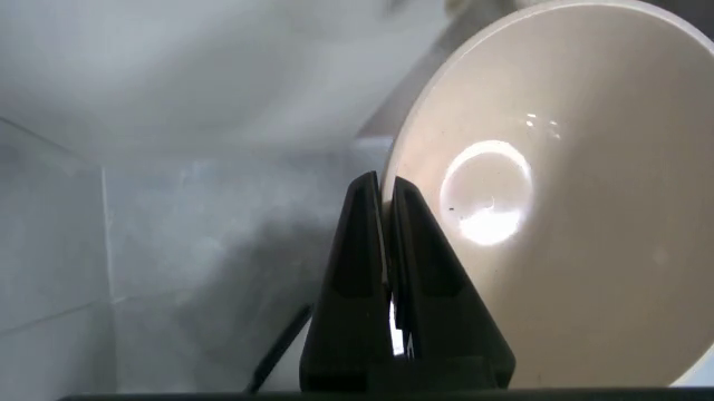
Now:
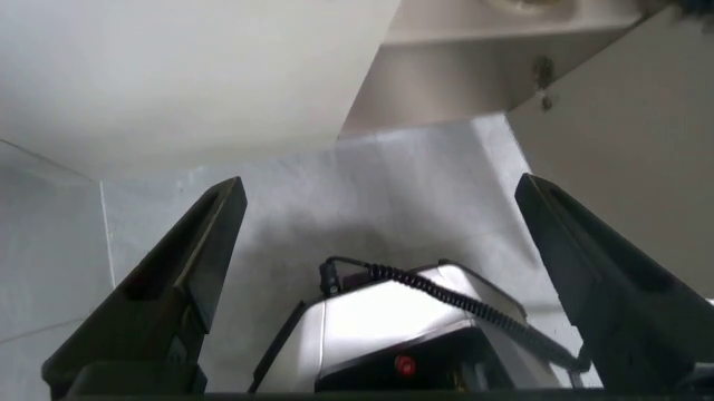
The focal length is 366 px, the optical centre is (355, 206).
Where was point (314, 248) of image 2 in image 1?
[315, 247]
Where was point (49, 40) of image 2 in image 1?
[90, 43]
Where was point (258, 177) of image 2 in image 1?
[262, 175]
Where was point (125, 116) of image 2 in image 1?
[146, 113]
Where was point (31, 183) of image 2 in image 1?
[37, 170]
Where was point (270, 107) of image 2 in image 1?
[292, 111]
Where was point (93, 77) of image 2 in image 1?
[124, 77]
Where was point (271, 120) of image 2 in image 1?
[290, 123]
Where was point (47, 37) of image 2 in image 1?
[89, 40]
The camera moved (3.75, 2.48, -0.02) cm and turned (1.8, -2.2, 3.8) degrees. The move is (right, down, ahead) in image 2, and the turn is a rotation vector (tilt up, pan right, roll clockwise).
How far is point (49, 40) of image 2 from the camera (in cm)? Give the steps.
Match in image 1: (90, 43)
Lens distortion: small
With the camera's turn undone = (90, 43) rotated by (-1.8, 2.2, -3.8) degrees = (105, 77)
Disparity in x = 105 - 49 = 56 px
Pixels from centre = 105 - 355 = -250 px
Depth = (focal length * move right - pixels from centre * move ahead) / disparity = (366 * 3.75 - (-250) * (-0.02)) / 56 = (1372.5 - 5) / 56 = 1367.5 / 56 = 24.4 cm
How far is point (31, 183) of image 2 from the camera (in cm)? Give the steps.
Match in image 1: (37, 170)
Lens distortion: small
With the camera's turn undone = (37, 170) rotated by (-1.8, 2.2, -3.8) degrees = (60, 202)
Disparity in x = 60 - 31 = 29 px
Pixels from centre = 60 - 355 = -295 px
Depth = (focal length * move right - pixels from centre * move ahead) / disparity = (366 * 3.75 - (-295) * (-0.02)) / 29 = (1372.5 - 5.9) / 29 = 1366.6 / 29 = 47.1 cm
